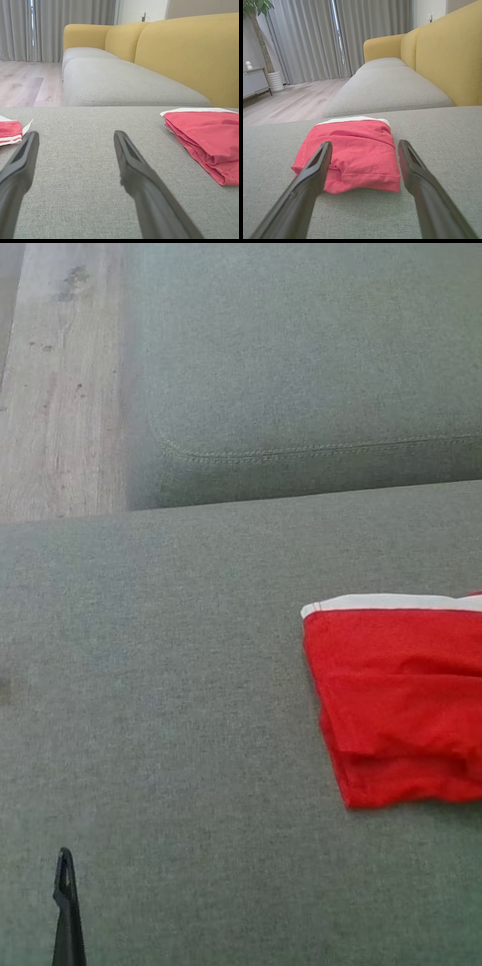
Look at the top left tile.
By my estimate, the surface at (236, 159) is 30 cm from the camera.
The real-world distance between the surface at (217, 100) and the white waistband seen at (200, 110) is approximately 53 cm.
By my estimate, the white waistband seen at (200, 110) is 41 cm from the camera.
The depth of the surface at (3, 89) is 167 cm.
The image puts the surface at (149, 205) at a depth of 7 cm.
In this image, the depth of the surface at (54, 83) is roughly 209 cm.
